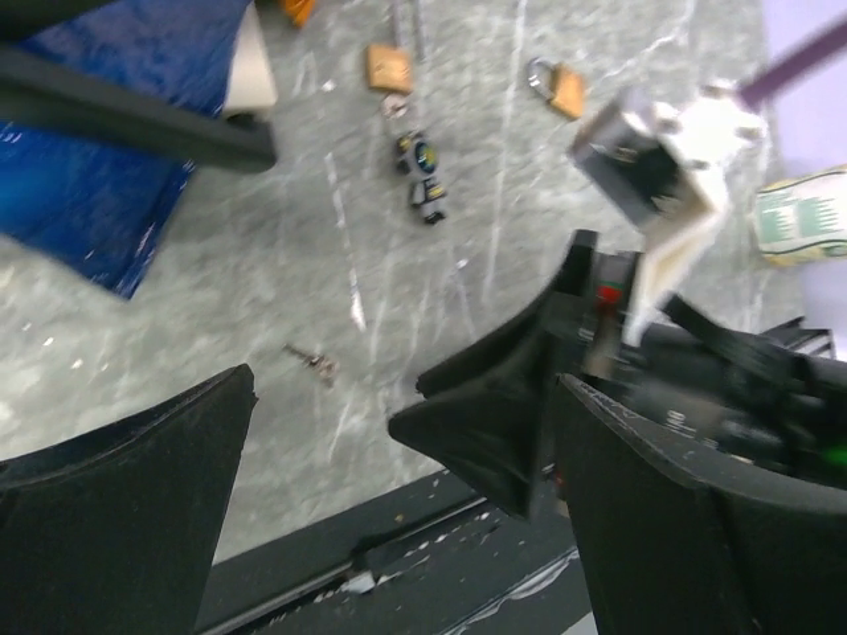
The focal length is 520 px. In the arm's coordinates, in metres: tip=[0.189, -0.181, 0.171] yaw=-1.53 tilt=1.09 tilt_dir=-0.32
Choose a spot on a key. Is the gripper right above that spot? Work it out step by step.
Key: pixel (424, 173)
Going straight down, the gripper lands at: (250, 375)
Offset right in the picture ≈ 0.097 m
Offset up in the picture ≈ 0.127 m
Picture right, in the arm's axes = (cos(yaw), sin(yaw)) = (cos(-1.53), sin(-1.53)) = (0.041, -0.999)
Picture up, in the arm's axes = (-sin(yaw), cos(yaw)) = (0.999, 0.041)
Move = offset right × picture right + offset up × picture up = 0.097 × (0.041, -0.999) + 0.127 × (0.999, 0.041) = (0.131, -0.092) m
New position = tip + move = (0.189, -0.181) + (0.131, -0.092) = (0.320, -0.273) m
Distance to move = √(0.131² + (-0.092)²) = 0.160 m
Lined up (within 0.02 m)? 0.160 ≥ 0.02, so no
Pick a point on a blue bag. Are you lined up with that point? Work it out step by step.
Blue bag: pixel (103, 199)
Going straight down, the gripper lands at: (250, 375)
Offset right in the picture ≈ -0.075 m
Offset up in the picture ≈ 0.077 m
Picture right, in the arm's axes = (cos(yaw), sin(yaw)) = (cos(-1.53), sin(-1.53)) = (0.041, -0.999)
Picture up, in the arm's axes = (-sin(yaw), cos(yaw)) = (0.999, 0.041)
Move = offset right × picture right + offset up × picture up = -0.075 × (0.041, -0.999) + 0.077 × (0.999, 0.041) = (0.074, 0.078) m
New position = tip + move = (0.189, -0.181) + (0.074, 0.078) = (0.263, -0.103) m
Distance to move = √(0.074² + 0.078²) = 0.108 m
Lined up (within 0.02 m)? 0.108 ≥ 0.02, so no
